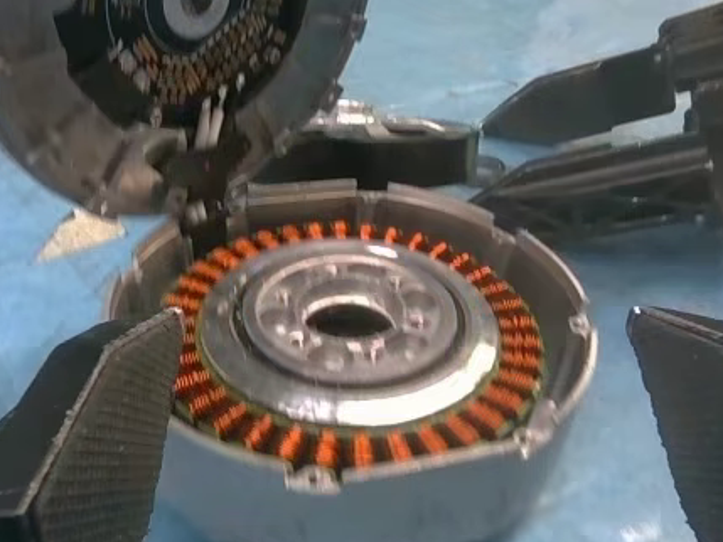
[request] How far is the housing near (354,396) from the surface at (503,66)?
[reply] 294 millimeters
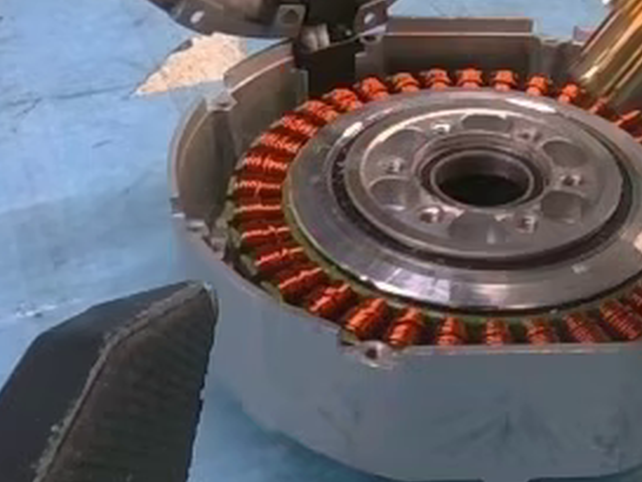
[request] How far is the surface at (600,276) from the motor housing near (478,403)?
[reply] 29 millimeters
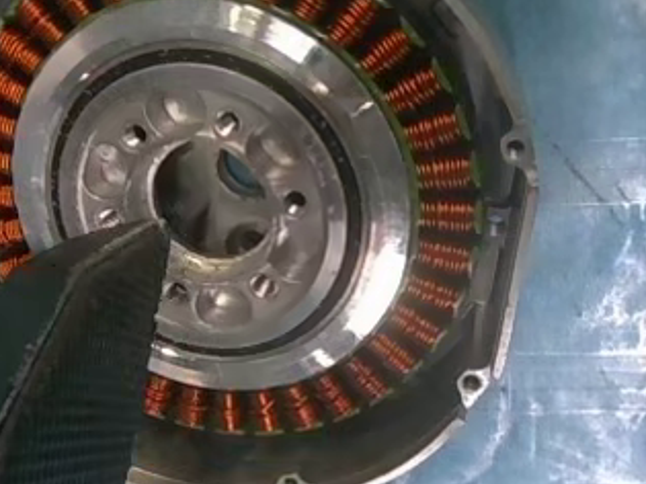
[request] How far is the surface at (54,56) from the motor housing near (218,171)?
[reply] 28 millimeters
